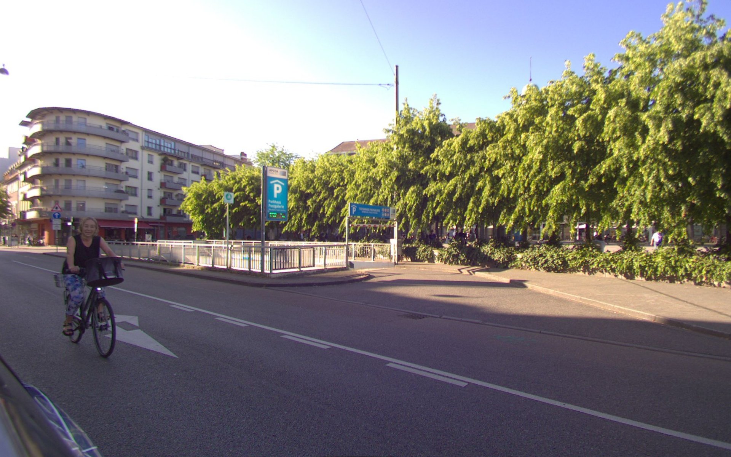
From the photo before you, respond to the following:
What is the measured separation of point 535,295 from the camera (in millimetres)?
10024

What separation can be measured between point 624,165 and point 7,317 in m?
16.2

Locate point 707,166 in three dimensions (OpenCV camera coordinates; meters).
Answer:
(9.29, -1.56, 10.14)

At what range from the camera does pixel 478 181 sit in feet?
54.9

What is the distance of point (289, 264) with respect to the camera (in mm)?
14004

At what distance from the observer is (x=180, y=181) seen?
228 ft

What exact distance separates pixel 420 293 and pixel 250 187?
25658mm

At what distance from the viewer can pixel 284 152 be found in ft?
177

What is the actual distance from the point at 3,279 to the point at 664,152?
2126cm

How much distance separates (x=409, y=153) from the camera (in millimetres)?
19929

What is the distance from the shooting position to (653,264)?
11.6 meters

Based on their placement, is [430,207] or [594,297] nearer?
[594,297]

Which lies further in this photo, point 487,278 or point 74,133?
point 74,133

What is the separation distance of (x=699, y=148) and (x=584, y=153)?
311 centimetres

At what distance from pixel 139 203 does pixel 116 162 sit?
704cm

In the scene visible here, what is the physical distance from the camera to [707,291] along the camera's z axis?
9734 mm

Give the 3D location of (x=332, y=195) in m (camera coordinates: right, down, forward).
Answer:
(-1.94, -2.18, 27.13)

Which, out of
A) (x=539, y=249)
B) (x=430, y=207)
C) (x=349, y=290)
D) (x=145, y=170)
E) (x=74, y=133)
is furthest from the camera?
(x=145, y=170)

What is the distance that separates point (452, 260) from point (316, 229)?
12.4 metres

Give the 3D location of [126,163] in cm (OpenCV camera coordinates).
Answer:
(-3471, -927, 5645)

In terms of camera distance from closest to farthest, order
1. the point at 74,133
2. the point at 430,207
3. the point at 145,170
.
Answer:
the point at 430,207, the point at 74,133, the point at 145,170

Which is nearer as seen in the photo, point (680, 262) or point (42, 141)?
point (680, 262)

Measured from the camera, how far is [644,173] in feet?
36.3
